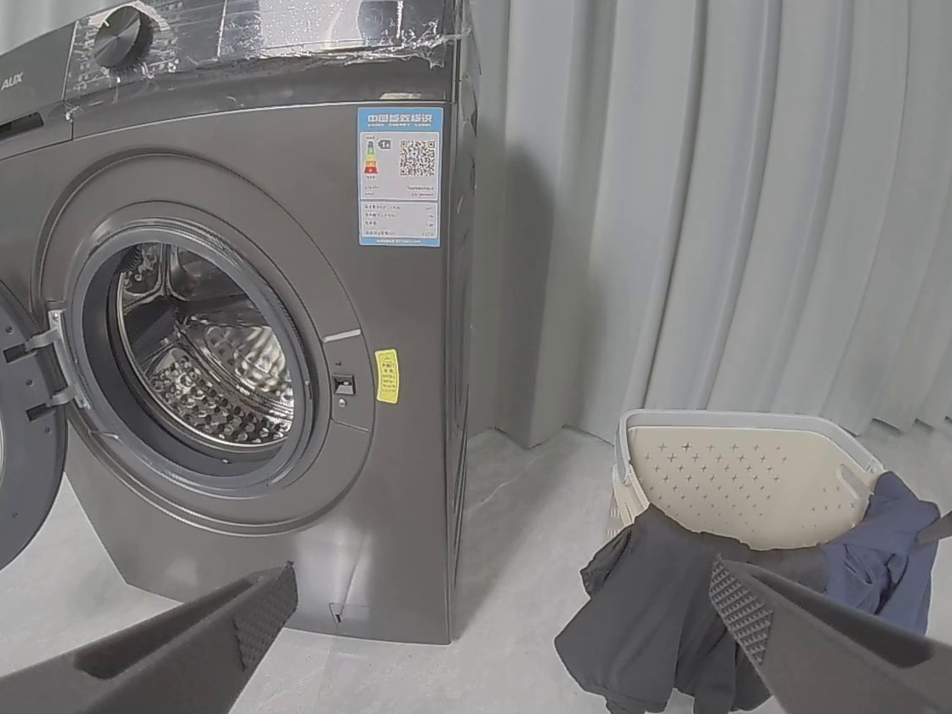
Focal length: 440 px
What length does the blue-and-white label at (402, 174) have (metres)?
0.110m
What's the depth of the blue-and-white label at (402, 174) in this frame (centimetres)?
33.6cm
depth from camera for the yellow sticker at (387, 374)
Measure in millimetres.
406mm
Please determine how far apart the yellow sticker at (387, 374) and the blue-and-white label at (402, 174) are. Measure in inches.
7.1in
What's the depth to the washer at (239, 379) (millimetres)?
710mm
